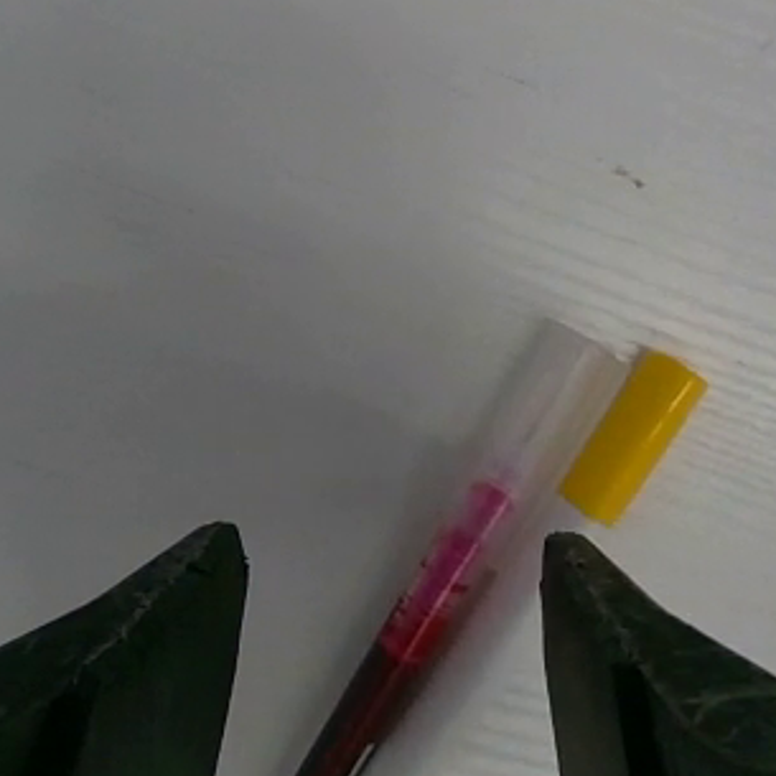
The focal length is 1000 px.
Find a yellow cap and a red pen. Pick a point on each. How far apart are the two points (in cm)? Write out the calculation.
Yellow cap: at (629, 433), depth ≈ 17.2 cm
Red pen: at (390, 665), depth ≈ 18.0 cm
Gap across the image ≈ 5.9 cm
Depth gap = 18.0 - 17.2 = 0.8 cm
Total distance = √(gap across the image² + depth gap²) = √(5.9² + 0.8²) = 6.0 cm
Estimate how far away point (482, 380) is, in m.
0.174
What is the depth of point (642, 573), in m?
0.181
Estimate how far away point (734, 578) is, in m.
0.181
